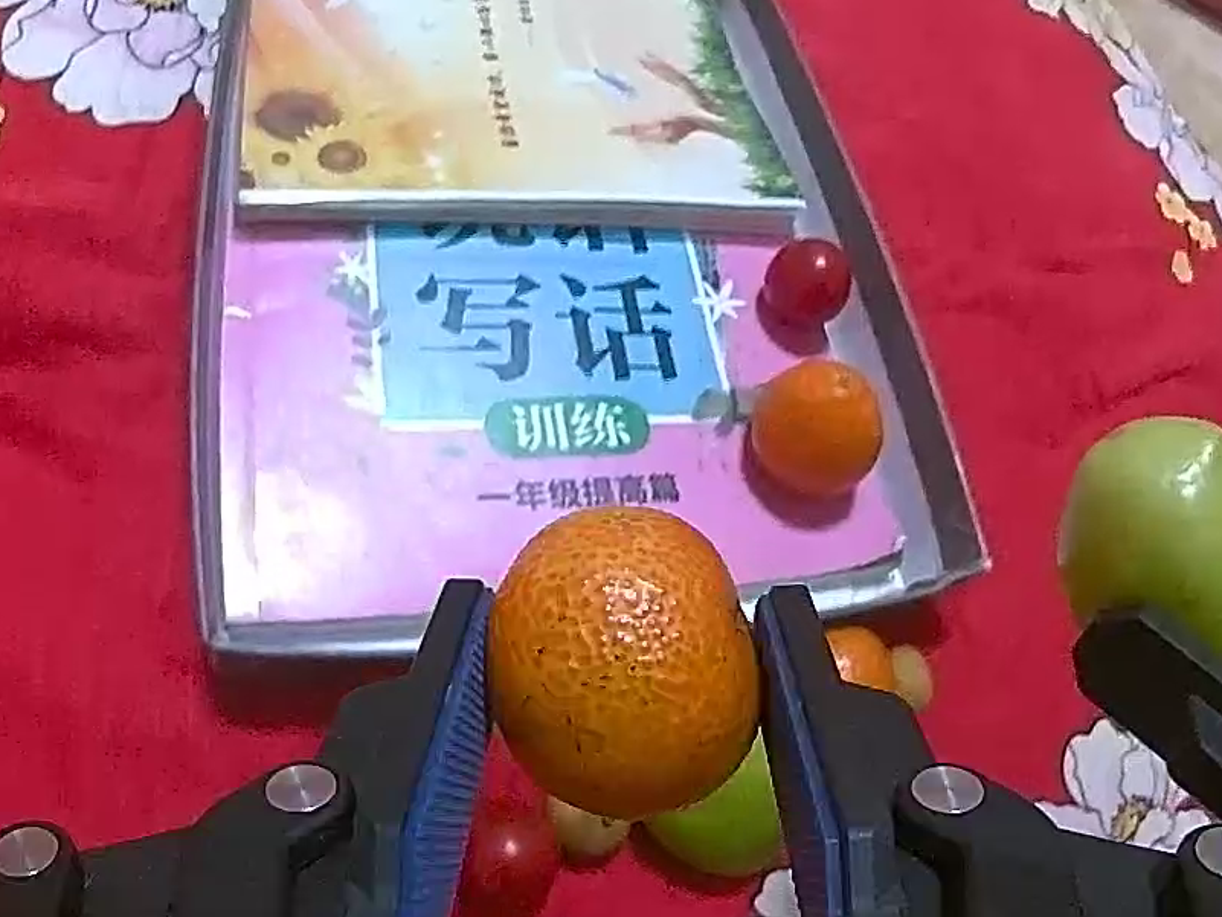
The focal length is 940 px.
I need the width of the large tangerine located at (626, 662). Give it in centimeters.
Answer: 3.1
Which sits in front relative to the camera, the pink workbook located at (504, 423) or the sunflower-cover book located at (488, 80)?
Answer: pink workbook
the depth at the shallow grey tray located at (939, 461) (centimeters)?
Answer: 29.6
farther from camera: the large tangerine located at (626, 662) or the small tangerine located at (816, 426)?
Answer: small tangerine
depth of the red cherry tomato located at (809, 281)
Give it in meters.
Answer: 0.318
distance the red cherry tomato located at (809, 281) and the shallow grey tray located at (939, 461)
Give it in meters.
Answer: 0.075
